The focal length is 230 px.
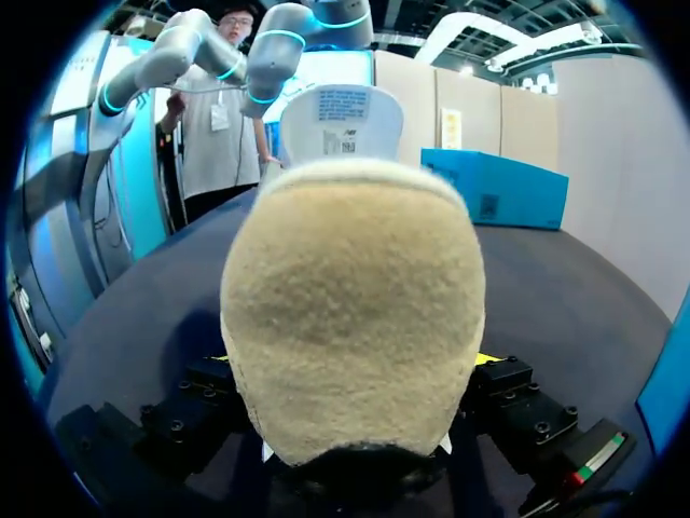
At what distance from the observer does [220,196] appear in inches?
31.32

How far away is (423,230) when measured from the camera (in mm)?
43

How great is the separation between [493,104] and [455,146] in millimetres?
784

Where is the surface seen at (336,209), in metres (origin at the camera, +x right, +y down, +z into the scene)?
(-0.004, -0.011, 0.043)

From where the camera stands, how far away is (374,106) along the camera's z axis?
0.115 meters

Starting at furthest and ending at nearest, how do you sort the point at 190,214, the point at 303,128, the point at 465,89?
the point at 465,89, the point at 190,214, the point at 303,128

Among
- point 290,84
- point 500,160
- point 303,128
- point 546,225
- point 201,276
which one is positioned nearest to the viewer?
point 303,128

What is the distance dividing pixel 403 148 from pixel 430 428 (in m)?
2.170

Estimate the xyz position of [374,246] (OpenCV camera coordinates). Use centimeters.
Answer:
(0.3, -0.4, 4.3)

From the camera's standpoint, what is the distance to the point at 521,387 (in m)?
0.059

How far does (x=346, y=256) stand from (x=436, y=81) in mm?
2506

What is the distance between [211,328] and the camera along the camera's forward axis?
0.160 meters

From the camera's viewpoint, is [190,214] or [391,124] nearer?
[391,124]

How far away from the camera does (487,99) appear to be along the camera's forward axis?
1681mm

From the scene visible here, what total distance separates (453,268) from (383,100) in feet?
0.398

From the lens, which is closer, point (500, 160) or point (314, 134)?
point (314, 134)

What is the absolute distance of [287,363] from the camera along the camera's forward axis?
0.046 meters

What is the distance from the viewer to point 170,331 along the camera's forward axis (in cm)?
14.9

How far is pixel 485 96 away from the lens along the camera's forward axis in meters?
1.663

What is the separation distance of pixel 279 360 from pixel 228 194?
3.276 ft

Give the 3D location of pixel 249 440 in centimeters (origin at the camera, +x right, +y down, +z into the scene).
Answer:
(-6.1, 9.6, 8.6)

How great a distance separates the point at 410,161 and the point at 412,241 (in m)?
2.183

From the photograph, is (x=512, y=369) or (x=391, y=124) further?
(x=391, y=124)
